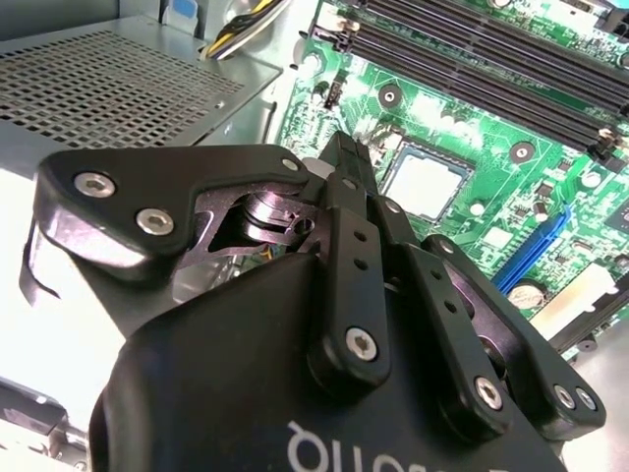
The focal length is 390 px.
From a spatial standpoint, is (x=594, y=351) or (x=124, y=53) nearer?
(x=124, y=53)

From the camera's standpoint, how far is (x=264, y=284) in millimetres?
81

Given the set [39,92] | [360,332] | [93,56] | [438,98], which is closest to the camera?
[360,332]

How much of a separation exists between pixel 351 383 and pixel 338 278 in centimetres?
2.3

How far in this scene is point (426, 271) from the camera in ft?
0.331

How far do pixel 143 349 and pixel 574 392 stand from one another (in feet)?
0.324

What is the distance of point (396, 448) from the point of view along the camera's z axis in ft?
0.209

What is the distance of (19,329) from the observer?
137 mm

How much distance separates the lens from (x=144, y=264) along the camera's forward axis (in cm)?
7.1

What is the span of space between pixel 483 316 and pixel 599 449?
0.805 ft

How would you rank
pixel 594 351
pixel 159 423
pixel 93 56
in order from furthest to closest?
pixel 594 351, pixel 93 56, pixel 159 423

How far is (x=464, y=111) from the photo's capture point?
0.648 feet

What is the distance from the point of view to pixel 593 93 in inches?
6.95

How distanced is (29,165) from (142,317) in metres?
0.060

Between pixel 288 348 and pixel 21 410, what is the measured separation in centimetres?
16.4

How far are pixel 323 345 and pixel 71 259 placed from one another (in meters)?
0.049

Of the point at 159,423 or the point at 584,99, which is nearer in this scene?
the point at 159,423

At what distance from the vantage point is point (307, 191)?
0.419ft

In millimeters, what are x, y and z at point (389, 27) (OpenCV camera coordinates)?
(36, -98, 182)

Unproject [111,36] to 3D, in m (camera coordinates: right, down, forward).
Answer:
(-0.093, -0.092, 0.179)

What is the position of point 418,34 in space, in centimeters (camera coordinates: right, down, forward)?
(5.0, -9.3, 18.1)

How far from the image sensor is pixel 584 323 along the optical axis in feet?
0.797
